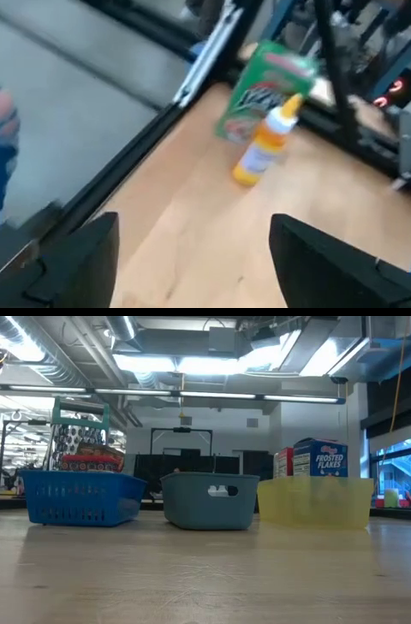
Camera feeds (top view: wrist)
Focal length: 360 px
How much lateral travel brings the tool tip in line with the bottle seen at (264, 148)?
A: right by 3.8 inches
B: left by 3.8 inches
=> A
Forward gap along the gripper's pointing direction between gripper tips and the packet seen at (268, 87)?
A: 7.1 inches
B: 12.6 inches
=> B
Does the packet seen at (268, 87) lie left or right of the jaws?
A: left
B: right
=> B
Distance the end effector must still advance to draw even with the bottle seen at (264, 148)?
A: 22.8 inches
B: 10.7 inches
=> B
